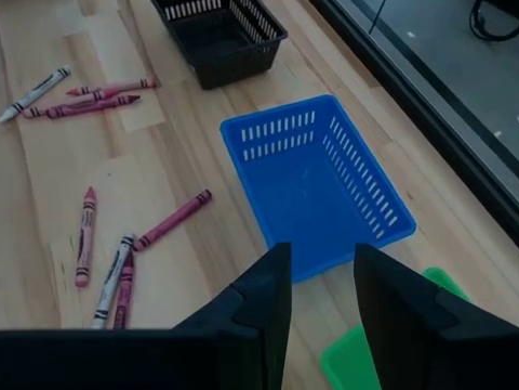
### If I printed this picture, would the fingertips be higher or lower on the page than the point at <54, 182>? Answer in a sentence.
In the picture, the fingertips appear lower than the point at <54, 182>.

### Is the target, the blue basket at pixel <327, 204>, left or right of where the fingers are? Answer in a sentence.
From the hand's current position, the blue basket at pixel <327, 204> is to the right.

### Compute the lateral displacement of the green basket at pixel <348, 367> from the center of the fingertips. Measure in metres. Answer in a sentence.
The left-right offset of the green basket at pixel <348, 367> with respect to the end effector is 0.026 m right.

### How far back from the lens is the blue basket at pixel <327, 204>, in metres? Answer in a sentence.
The blue basket at pixel <327, 204> appears at a camera distance of 0.339 m.

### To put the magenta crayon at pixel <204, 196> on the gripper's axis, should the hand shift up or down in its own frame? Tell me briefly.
The gripper should go down.

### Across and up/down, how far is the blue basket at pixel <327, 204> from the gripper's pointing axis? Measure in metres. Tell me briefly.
Shift 0.022 m right and 0.069 m down.

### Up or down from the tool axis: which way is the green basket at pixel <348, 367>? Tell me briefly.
Go down.

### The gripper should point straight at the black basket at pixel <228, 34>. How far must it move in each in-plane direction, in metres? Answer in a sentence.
Aligning the claw with the black basket at pixel <228, 34> in the tool frame takes 0.094 m left and 0.093 m up.

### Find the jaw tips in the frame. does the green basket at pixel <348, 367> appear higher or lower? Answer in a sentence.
The green basket at pixel <348, 367> is lower in the frame.

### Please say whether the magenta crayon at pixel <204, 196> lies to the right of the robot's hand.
nope

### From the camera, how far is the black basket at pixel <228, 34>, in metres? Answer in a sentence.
The z-distance from the camera to the black basket at pixel <228, 34> is 0.449 m.

